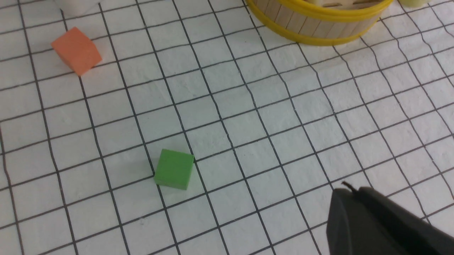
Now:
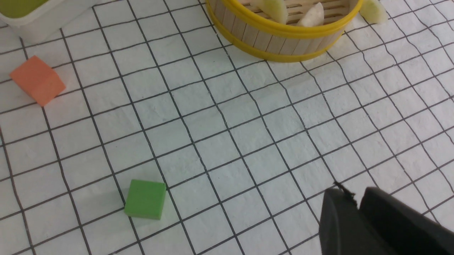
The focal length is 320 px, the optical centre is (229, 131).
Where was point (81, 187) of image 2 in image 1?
[113, 154]
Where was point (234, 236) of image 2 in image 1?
[257, 211]
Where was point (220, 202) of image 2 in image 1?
[245, 178]
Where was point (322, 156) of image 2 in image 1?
[350, 141]
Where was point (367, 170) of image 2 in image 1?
[394, 158]
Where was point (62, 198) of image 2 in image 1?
[95, 162]
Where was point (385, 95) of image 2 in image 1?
[418, 84]
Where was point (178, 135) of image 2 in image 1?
[207, 111]
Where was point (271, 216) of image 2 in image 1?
[294, 196]
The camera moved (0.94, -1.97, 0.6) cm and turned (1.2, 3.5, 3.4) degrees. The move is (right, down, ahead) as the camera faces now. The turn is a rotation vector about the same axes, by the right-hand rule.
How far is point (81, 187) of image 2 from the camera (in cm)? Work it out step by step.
Match in image 1: (113, 154)
Lens distortion: small
With the camera's turn undone = (113, 154) rotated by (-1.2, -3.5, -3.4) degrees = (92, 169)
Shift in y = 169 - 187 = -18 px
Pixels from centre = 169 - 131 = 38 px
Depth = (focal length * move down - pixels from centre * move ahead) / shift = (320 * (-1.97) - 38 * 0.6) / (-18) = (-630.4 - 22.8) / (-18) = -653.2 / (-18) = 36.3 cm
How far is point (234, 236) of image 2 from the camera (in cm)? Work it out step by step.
Match in image 1: (257, 211)
Lens distortion: small
With the camera's turn undone = (257, 211) rotated by (-1.2, -3.5, -3.4) degrees = (242, 217)
Shift in y = 217 - 236 = -19 px
Pixels from centre = 217 - 131 = 86 px
Depth = (focal length * move down - pixels from centre * move ahead) / shift = (320 * (-1.97) - 86 * 0.6) / (-19) = (-630.4 - 51.6) / (-19) = -682 / (-19) = 35.9 cm
